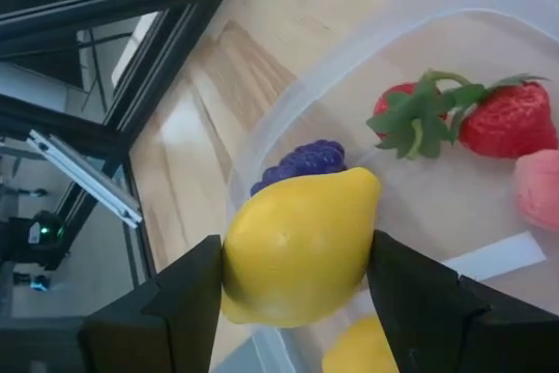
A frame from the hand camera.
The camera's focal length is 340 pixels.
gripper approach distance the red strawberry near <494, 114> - 3.3 cm
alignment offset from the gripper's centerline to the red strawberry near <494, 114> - Right: 7.7 cm, up: 3.8 cm
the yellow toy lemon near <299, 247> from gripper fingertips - 2.1 cm
